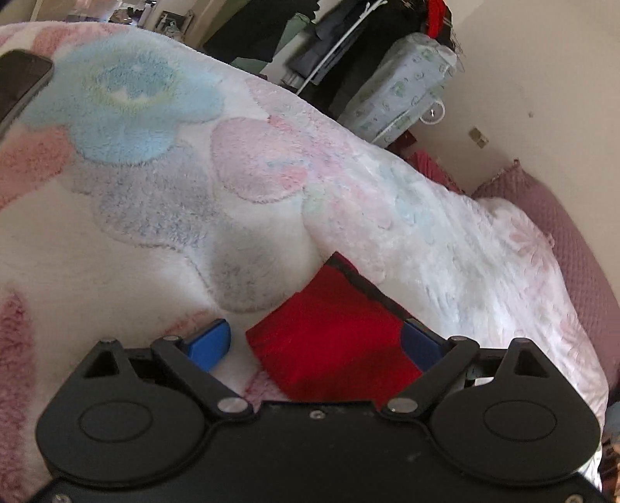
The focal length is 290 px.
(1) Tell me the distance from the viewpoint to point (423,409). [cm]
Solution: around 5.8 centimeters
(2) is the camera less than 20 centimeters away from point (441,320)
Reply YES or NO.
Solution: NO
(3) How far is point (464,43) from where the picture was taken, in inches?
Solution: around 70.6 inches
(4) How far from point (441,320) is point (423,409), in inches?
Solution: around 10.1 inches
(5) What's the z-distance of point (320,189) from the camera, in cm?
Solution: around 27.3 centimeters
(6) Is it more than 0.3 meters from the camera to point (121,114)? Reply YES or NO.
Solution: NO
